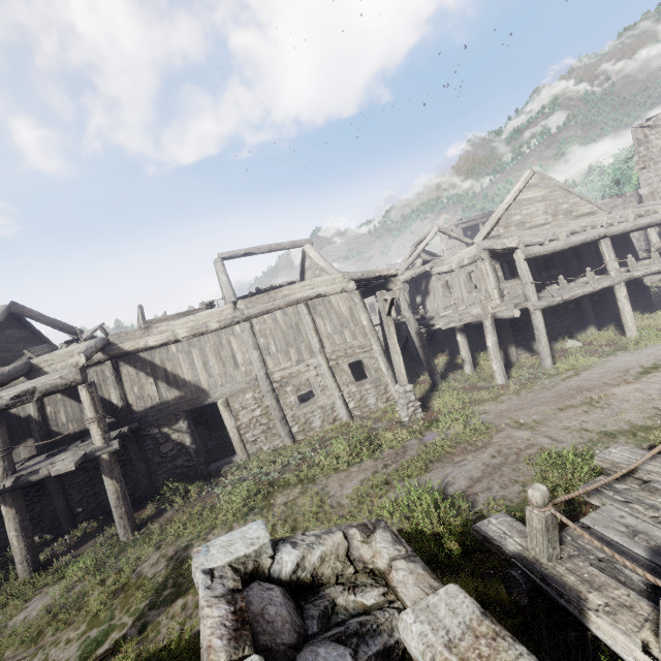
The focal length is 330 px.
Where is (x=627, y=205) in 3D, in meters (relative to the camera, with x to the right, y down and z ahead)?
(24.64, -10.41, 27.42)

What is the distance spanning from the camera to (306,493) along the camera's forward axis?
8789mm

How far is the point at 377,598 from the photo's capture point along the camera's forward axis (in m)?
2.13

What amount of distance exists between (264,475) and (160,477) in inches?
153

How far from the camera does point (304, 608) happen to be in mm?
2086

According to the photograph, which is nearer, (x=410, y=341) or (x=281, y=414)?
(x=281, y=414)

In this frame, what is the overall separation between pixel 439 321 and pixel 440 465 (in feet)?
31.1

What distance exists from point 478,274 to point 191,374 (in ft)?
45.9

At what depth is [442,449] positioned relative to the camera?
915cm

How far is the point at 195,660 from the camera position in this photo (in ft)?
16.9

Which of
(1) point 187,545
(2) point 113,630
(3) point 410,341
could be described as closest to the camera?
(2) point 113,630

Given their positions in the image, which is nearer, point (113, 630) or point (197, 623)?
point (197, 623)

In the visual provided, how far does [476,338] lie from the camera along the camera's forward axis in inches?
703

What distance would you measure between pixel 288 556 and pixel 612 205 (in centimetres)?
3778

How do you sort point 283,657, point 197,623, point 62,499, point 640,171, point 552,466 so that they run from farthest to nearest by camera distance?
point 640,171 > point 62,499 > point 552,466 > point 197,623 > point 283,657

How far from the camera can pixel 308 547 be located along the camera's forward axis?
2.26m

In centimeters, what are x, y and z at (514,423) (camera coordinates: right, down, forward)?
(534, 271, 957)

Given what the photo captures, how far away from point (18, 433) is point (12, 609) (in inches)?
208

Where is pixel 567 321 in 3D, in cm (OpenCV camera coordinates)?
(1200, -44, 1673)

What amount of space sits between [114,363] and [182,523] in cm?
584

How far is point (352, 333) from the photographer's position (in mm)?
13891

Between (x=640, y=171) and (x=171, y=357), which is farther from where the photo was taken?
(x=640, y=171)

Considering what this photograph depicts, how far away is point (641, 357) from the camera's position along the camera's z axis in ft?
39.1
